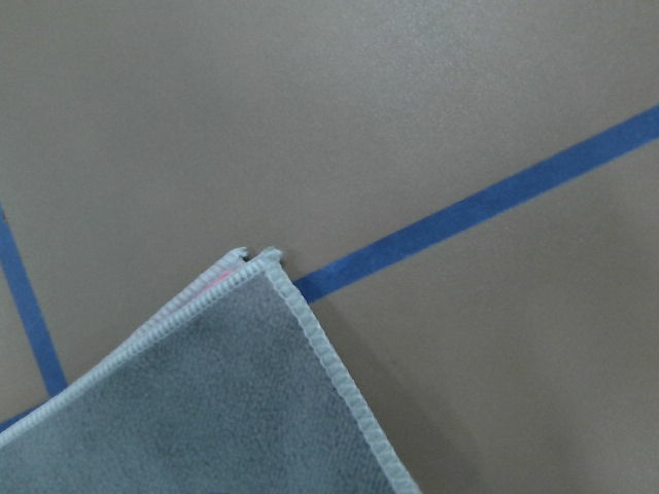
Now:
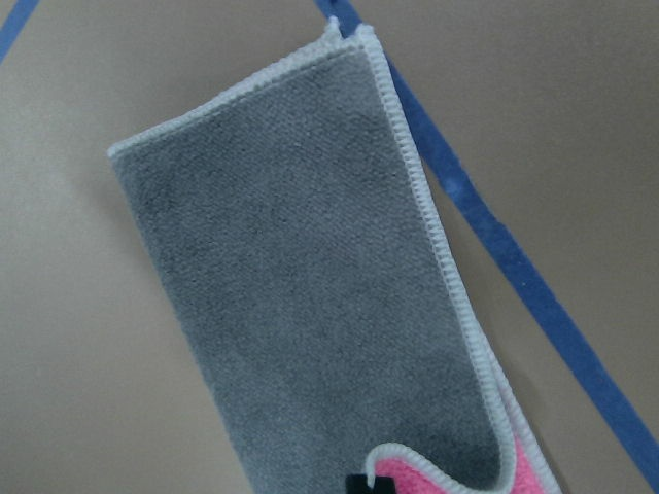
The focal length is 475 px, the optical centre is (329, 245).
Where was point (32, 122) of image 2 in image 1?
out of view
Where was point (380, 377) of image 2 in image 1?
out of view
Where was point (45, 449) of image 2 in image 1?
out of view
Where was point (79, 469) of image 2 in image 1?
out of view
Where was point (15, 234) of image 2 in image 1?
out of view
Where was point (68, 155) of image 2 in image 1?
out of view
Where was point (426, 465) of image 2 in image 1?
out of view
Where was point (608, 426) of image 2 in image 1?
out of view
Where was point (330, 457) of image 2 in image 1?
out of view
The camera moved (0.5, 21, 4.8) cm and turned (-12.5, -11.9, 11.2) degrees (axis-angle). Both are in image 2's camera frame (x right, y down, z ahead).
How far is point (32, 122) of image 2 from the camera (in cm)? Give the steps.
In image 1: out of view, so can't triangulate
Estimated depth: about 24.0 cm
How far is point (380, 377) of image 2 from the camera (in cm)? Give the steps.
In image 1: out of view, so can't triangulate
Estimated depth: about 18.9 cm
